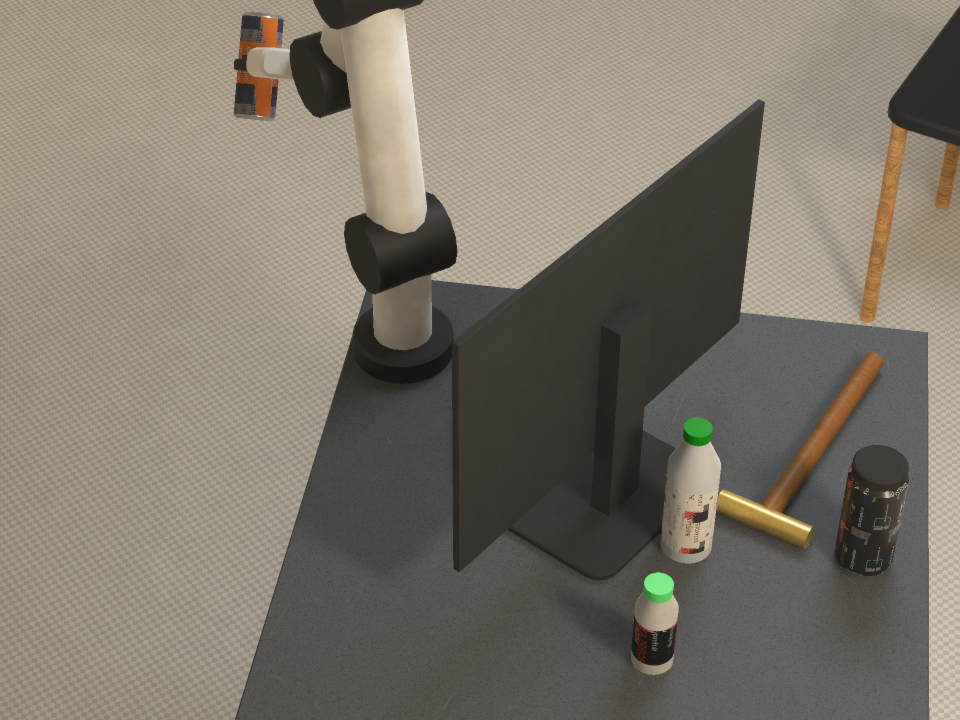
How much depth separates the can located at (249, 86) from the point at (476, 70)? [cm]
=> About 168 centimetres.
How far back from the lens is the point at (384, 245)? [cm]
=> Somewhere near 236 centimetres.
How far are the can located at (249, 86) and the hammer located at (801, 465) from each other? [cm]
=> About 85 centimetres.
Depth estimate for the bottle located at (691, 495), please. [cm]
=> Its depth is about 221 centimetres.
What's the z-distance of the jar located at (872, 510) from the camera? [cm]
=> Roughly 219 centimetres.
Which is the far one, the hammer located at (801, 465) or the point at (219, 298)?
=> Probably the point at (219, 298).
Tell me the distance from the viewpoint to the point at (505, 292). [cm]
=> That's 262 centimetres.
